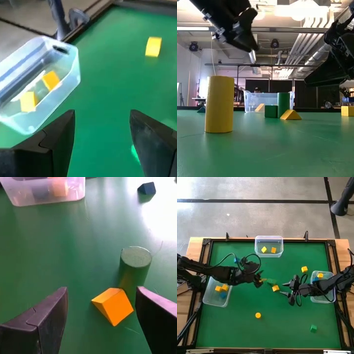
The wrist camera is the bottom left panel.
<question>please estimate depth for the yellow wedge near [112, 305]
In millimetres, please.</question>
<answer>171 mm</answer>
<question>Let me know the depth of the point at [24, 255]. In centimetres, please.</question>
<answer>25.8 cm</answer>
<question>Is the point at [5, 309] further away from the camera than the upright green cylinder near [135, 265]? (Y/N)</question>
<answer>Y</answer>
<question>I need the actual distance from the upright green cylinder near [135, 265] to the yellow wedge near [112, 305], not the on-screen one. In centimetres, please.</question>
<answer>5.1 cm</answer>
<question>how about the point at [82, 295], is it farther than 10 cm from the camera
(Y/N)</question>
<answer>Y</answer>
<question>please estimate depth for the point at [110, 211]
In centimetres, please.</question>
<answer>34.4 cm</answer>
